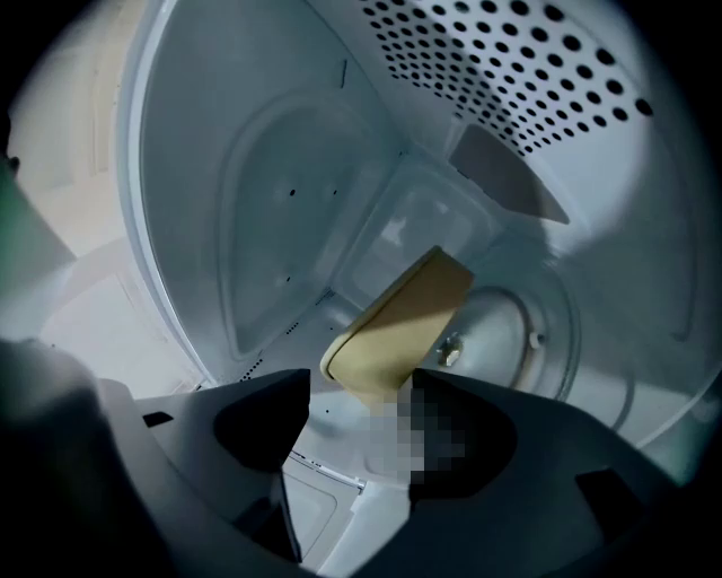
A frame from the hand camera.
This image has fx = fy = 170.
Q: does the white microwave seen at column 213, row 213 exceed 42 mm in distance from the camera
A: yes
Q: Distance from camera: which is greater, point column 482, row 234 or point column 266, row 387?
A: The more distant is point column 482, row 234.
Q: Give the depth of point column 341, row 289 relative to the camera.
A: About 359 mm.
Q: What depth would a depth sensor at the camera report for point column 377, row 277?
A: Estimated at 323 mm.
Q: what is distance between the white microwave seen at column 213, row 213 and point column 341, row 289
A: Looks like 294 mm.
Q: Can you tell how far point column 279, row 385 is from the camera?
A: Somewhere near 66 mm.
